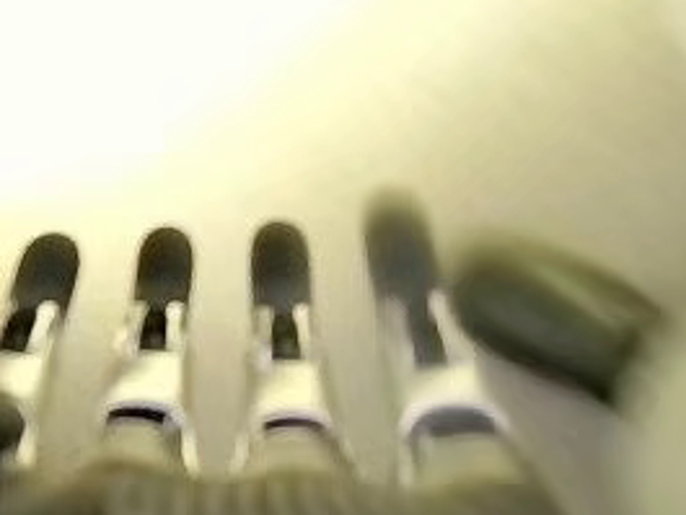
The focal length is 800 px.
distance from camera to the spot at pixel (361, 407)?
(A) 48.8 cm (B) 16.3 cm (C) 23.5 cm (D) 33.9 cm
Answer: A
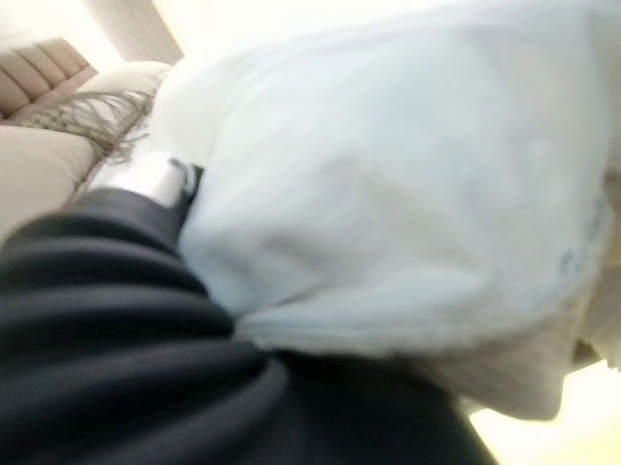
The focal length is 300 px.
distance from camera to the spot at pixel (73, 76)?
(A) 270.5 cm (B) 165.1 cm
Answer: B
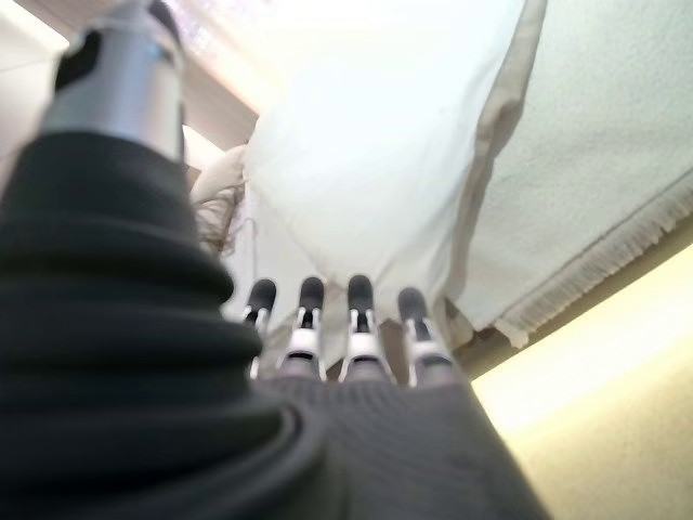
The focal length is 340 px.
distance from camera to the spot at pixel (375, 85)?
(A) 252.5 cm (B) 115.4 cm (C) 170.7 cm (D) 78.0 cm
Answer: D
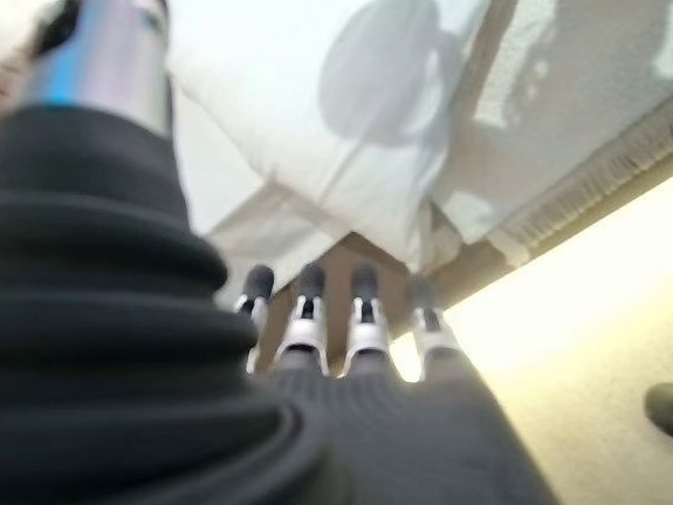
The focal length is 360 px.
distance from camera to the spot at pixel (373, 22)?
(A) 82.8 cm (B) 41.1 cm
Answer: B
